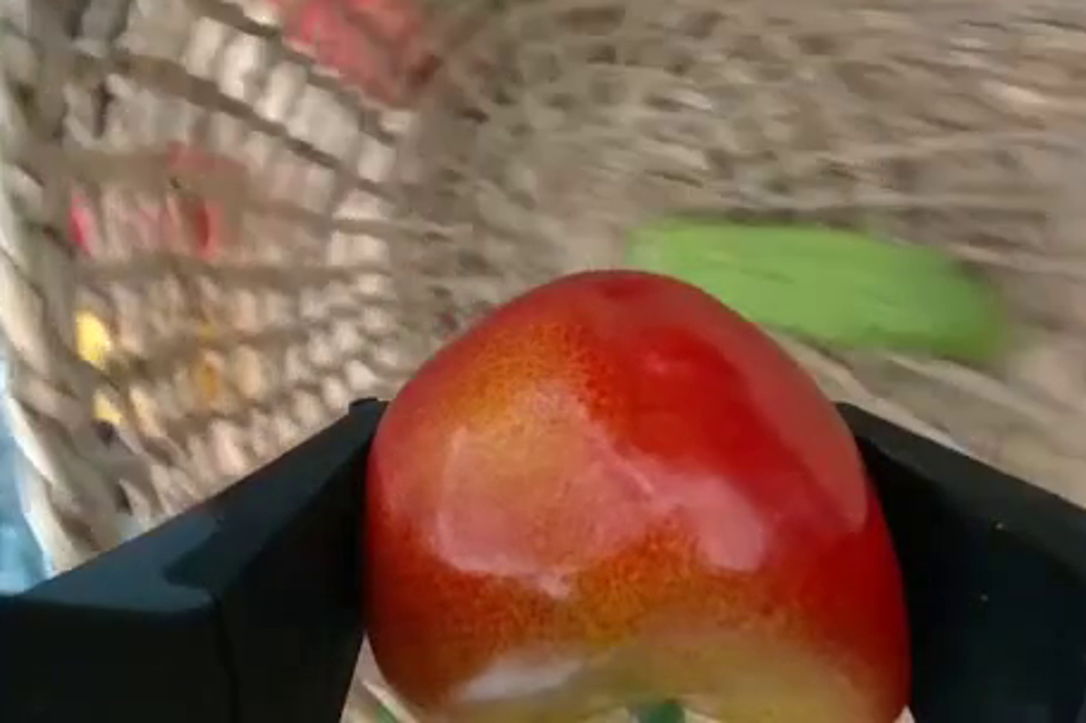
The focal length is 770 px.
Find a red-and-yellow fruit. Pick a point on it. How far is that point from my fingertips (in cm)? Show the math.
Where the fingertips would meet: pixel (614, 430), depth ≈ 10.9 cm
Red-and-yellow fruit: pixel (636, 497), depth ≈ 6.9 cm
Forward = object depth - fingertip depth = 6.9 - 10.9 = -4.0 cm
Right of the fingertips ≈ -0.2 cm
Down from the fingertips ≈ -0.1 cm
Total distance = √(forward² + right² + down²) = √((-4.0)² + (-0.2)² + (-0.1)²) = 4.0 cm
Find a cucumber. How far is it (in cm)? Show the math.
Location: (812, 282)
Edges: (626, 251), (1002, 317)
Apparent size = √((1002 - 626)² + (317 - 251)²) = 382 px
True size ≈ 13.1 cm
Depth = focal length · true size / apparent size = 770 · 13.1 / 382 = 26.4 cm
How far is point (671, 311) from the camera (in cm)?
8.4
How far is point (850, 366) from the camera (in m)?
0.29
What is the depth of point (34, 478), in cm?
14.5
